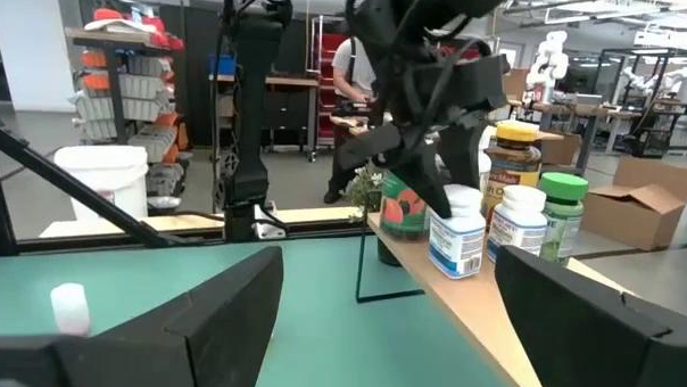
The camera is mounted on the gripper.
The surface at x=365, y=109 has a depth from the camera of 259 cm.
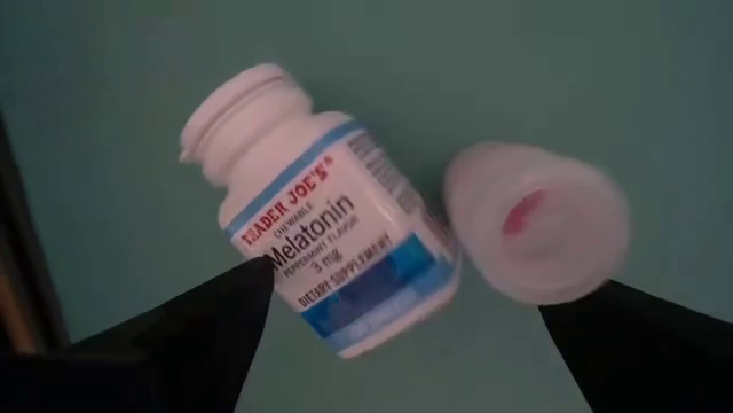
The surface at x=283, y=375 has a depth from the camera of 16 cm.
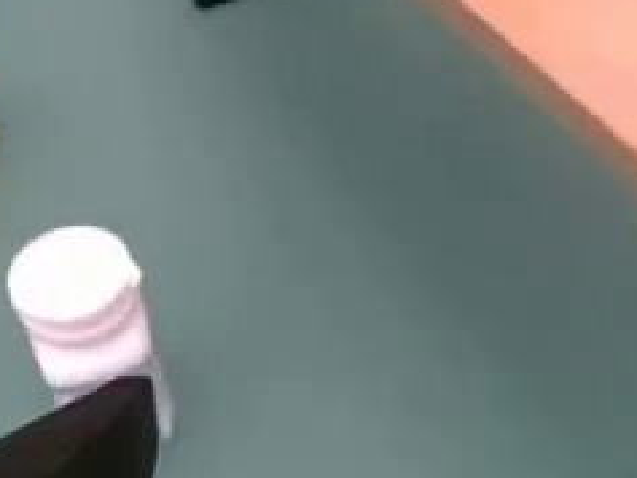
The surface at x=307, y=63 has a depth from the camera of 48 cm.
